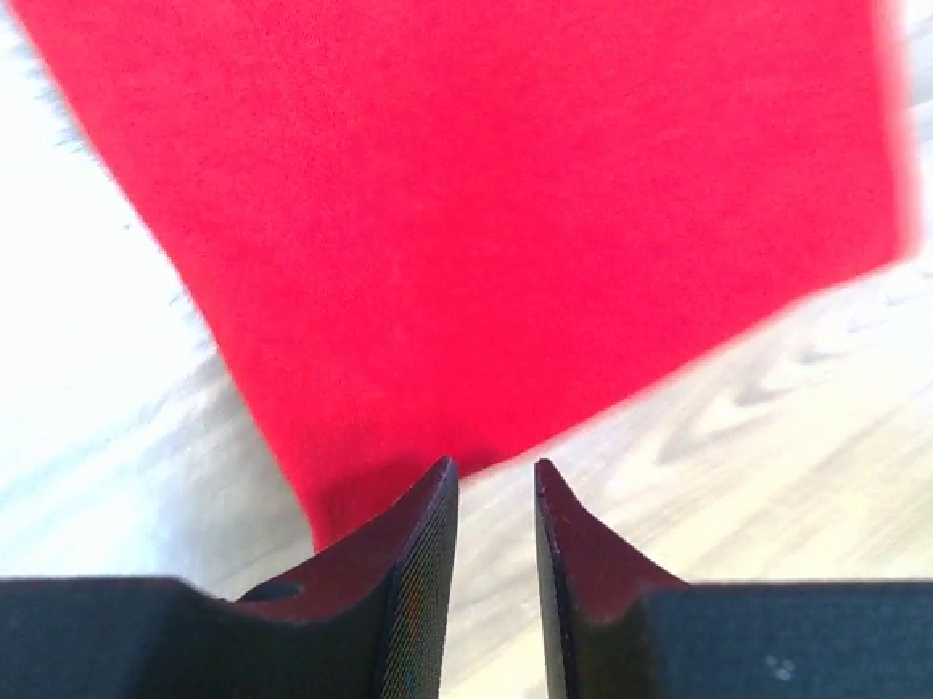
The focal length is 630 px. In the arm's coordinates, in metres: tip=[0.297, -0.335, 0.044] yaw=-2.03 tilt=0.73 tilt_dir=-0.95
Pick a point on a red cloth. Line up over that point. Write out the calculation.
Red cloth: at (452, 224)
Where the gripper would land: (453, 435)
Error right in the image ≈ 0.001 m
Error up in the image ≈ 0.057 m
Image right, in the arm's axes = (cos(yaw), sin(yaw)) = (cos(-2.03), sin(-2.03)) = (-0.443, -0.896)
Image up, in the arm's axes = (-sin(yaw), cos(yaw)) = (0.896, -0.443)
Move = error right × image right + error up × image up = 0.001 × (-0.443, -0.896) + 0.057 × (0.896, -0.443) = (0.051, -0.026) m
New position = tip + move = (0.297, -0.335) + (0.051, -0.026) = (0.348, -0.361) m
Distance to move = √(0.051² + (-0.026)²) = 0.057 m
Lined up before moving (within 0.02 m)? 0.057 ≥ 0.02, so no
